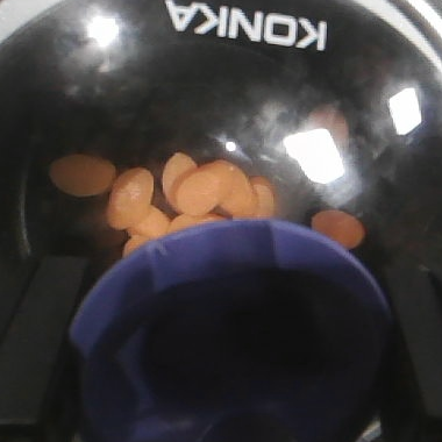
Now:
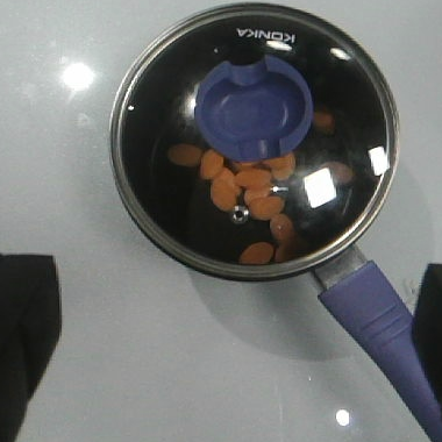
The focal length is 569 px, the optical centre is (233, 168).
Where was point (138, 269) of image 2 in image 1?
out of view
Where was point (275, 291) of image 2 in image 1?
hidden
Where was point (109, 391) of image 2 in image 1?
out of view
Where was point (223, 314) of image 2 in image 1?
hidden
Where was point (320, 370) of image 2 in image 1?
out of view
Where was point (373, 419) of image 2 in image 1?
out of view
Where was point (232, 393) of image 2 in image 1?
out of view
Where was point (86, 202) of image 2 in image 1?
out of view
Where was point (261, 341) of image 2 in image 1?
out of view
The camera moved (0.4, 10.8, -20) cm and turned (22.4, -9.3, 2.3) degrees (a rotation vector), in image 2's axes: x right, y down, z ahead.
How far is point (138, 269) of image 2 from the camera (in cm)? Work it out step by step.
Match in image 1: out of view, so can't triangulate
Depth ≈ 41.3 cm
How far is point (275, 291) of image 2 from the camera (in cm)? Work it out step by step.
Match in image 1: hidden, so can't triangulate
Depth ≈ 40.7 cm
